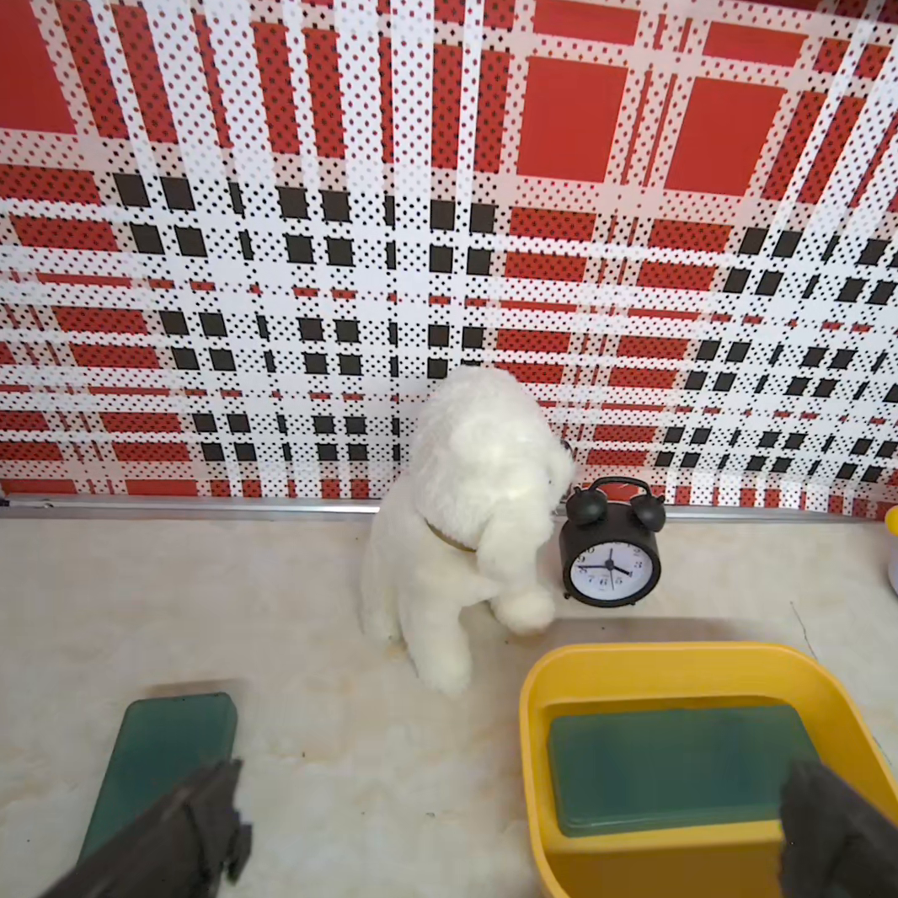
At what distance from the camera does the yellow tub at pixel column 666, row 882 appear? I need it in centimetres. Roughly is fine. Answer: 37 centimetres
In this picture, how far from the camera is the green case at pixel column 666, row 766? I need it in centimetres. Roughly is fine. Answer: 40 centimetres
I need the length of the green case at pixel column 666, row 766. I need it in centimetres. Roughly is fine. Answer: 20 centimetres
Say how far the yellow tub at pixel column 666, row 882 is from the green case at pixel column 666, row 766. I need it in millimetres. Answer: 64 millimetres
